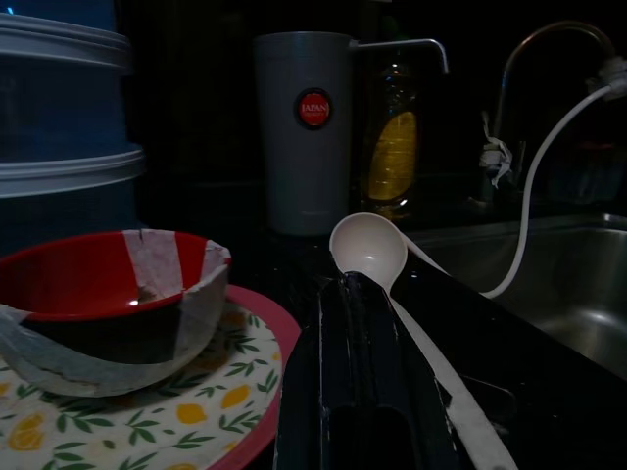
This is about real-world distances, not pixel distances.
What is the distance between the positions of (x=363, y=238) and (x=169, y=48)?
354 mm

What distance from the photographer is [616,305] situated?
2.272 ft

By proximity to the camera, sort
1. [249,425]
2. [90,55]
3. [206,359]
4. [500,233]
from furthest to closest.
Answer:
[500,233]
[90,55]
[206,359]
[249,425]

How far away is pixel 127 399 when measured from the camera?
0.210 m

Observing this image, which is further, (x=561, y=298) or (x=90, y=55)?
(x=561, y=298)

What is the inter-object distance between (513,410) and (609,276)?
63.3cm

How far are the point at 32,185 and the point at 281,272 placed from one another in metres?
0.219

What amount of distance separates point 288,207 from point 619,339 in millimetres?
620

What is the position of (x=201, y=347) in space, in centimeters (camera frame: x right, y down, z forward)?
(-6.1, 6.4, 21.5)

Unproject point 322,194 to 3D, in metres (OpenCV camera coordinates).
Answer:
(0.012, -0.043, 0.491)

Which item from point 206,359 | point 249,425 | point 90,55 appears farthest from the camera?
point 90,55

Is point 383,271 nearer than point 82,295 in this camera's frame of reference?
No

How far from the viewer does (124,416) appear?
19.9 centimetres

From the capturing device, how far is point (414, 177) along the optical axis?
0.610 m

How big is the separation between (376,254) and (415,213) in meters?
0.287

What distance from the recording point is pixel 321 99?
0.450 meters

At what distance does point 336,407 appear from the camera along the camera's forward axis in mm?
65

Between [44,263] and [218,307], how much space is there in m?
0.114

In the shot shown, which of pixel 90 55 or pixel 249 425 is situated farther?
pixel 90 55

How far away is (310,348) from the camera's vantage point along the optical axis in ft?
0.269

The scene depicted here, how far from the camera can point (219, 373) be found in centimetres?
23.5

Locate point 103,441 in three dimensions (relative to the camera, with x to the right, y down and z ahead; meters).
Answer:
(-0.098, 0.099, 0.184)

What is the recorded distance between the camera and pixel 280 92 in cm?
45.0
